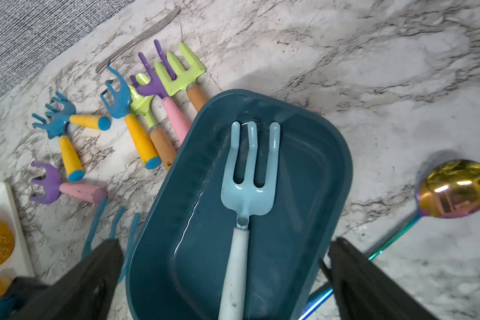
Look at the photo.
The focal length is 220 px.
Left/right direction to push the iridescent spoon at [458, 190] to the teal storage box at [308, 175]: left.
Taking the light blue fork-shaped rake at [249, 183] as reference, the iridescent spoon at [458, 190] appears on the right side in the photo.
